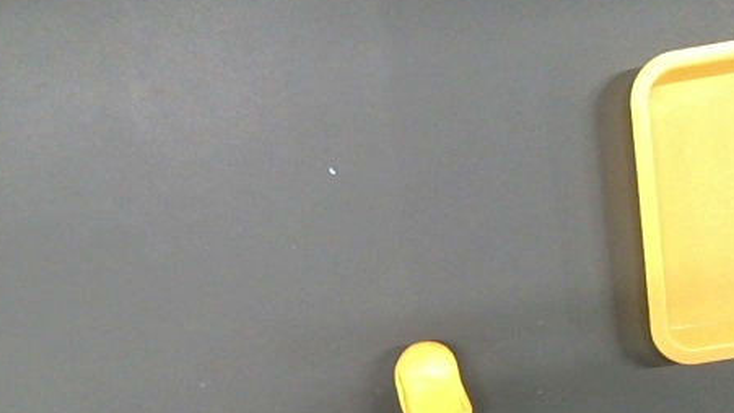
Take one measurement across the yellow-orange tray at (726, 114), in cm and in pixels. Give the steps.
Actual size: about 26.2 cm
Edge pixels: (726, 43), (726, 358)
Apparent size = 358 - 43 = 315 px
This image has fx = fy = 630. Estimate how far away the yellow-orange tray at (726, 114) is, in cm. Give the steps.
Distance = focal length * actual size / apparent size = 630 * 26.2 / 315 = 52.4 cm
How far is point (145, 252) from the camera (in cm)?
56.3
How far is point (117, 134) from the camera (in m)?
0.547
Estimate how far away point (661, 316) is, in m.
0.535
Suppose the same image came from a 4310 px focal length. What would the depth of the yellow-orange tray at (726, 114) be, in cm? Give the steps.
Distance = focal length * actual size / apparent size = 4310 * 26.2 / 315 = 358.5 cm
